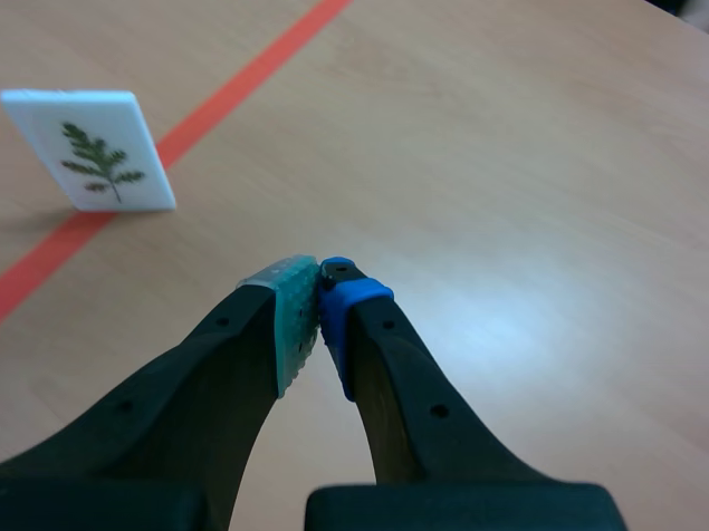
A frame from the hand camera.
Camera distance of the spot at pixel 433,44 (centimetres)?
38.6 centimetres, roughly.

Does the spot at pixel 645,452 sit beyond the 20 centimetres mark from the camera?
Yes.

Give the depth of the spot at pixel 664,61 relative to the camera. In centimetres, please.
Approximately 42.3 centimetres.

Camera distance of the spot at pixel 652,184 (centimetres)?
Around 35.8 centimetres.

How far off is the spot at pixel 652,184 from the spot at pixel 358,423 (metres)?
approx 0.313 metres

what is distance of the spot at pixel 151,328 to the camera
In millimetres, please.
It's about 253 millimetres away.

